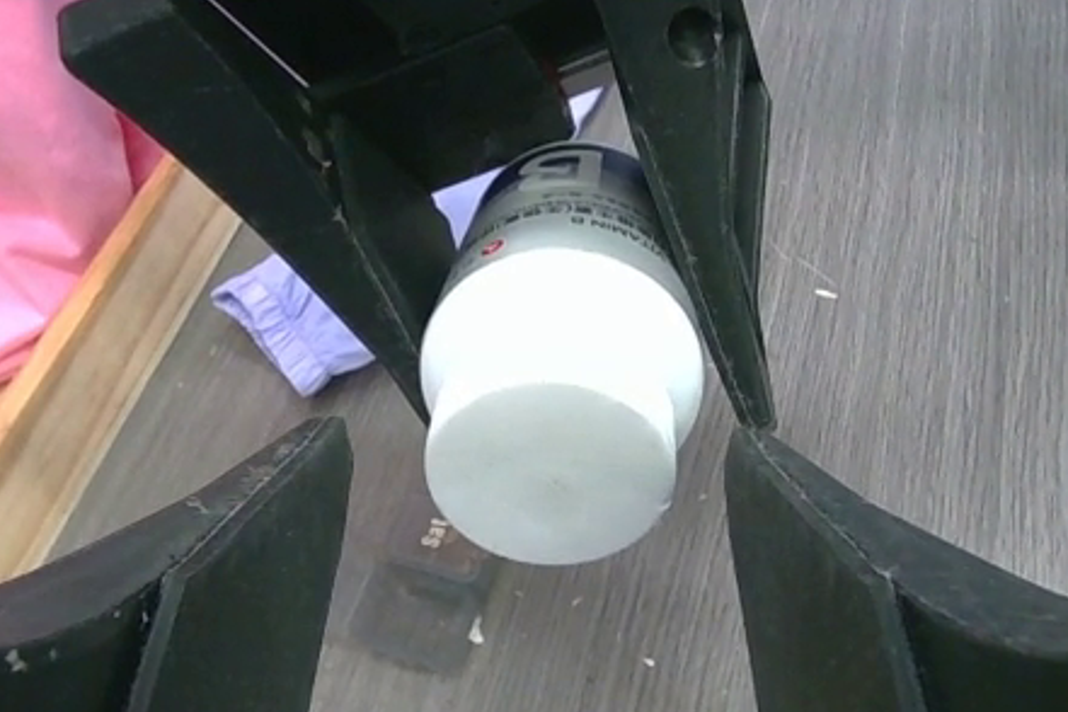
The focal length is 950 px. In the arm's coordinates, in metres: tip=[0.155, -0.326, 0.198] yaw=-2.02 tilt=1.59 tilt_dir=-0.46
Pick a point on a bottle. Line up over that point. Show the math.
Bottle: at (560, 362)
Going straight down, the gripper lands at: (533, 444)
Gap right in the picture ~ 0.009 m
Gap up in the picture ~ 0.002 m
Picture right, in the arm's axes = (cos(yaw), sin(yaw)) = (cos(-2.02), sin(-2.02)) = (-0.434, -0.901)
Picture up, in the arm's axes = (-sin(yaw), cos(yaw)) = (0.901, -0.434)
Move = gap right * picture right + gap up * picture up = 0.009 * (-0.434, -0.901) + 0.002 * (0.901, -0.434) = (-0.002, -0.009) m
New position = tip + move = (0.155, -0.326) + (-0.002, -0.009) = (0.153, -0.335) m
Distance to move = sqrt((-0.002)**2 + (-0.009)**2) = 0.009 m
Already lined up (within 0.02 m)? 0.009 < 0.02, so yes
